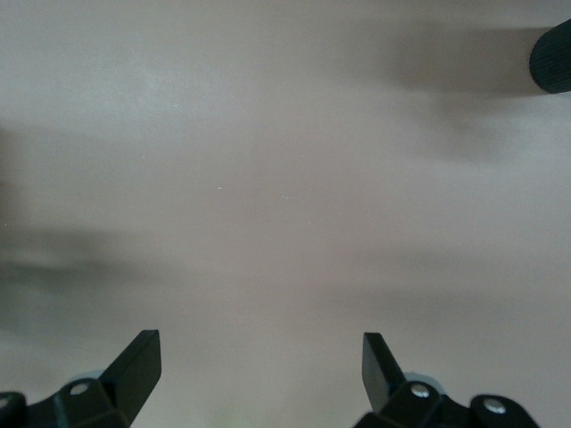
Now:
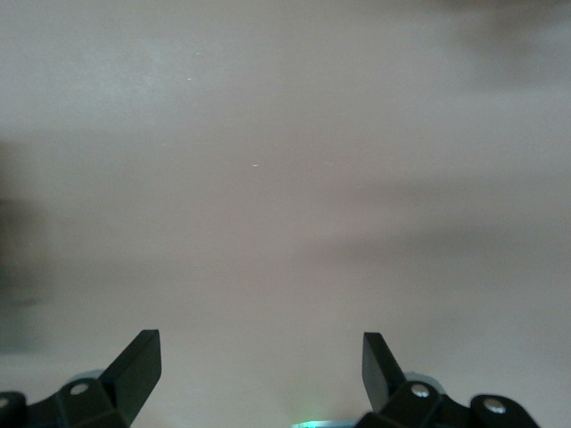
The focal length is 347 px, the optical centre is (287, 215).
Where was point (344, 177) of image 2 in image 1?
[297, 211]
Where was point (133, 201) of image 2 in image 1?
[107, 202]
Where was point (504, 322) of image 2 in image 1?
[429, 370]
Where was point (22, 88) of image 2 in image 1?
[32, 89]
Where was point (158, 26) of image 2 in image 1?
[157, 58]
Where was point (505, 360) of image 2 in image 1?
hidden
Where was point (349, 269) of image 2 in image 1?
[291, 296]
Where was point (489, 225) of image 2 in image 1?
[422, 275]
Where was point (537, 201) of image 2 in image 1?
[466, 261]
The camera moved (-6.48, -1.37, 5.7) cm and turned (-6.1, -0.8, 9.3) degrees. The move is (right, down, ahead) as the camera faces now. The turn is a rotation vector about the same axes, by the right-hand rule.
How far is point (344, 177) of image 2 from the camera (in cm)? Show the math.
In image 1: (297, 211)
Lens distortion: small
Without the rotation = (297, 211) rotated by (6.1, 0.8, -9.3) degrees = (298, 172)
Parallax in x = 298 - 344 = -46 px
Pixels from centre = 298 - 287 = 11 px
Depth = (focal length * move right - pixels from centre * move ahead) / parallax = (347 * (-6.48) - 11 * 5.7) / (-46) = (-2248.56 - 62.7) / (-46) = -2311.26 / (-46) = 50.2 cm
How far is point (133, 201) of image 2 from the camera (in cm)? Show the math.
In image 1: (107, 202)
Lens distortion: small
Without the rotation = (107, 202) rotated by (6.1, 0.8, -9.3) degrees = (109, 194)
Parallax in x = 109 - 133 = -24 px
Pixels from centre = 109 - 287 = -178 px
Depth = (focal length * move right - pixels from centre * move ahead) / parallax = (347 * (-6.48) - (-178) * 5.7) / (-24) = (-2248.56 - (-1014.6)) / (-24) = -1233.96 / (-24) = 51.4 cm
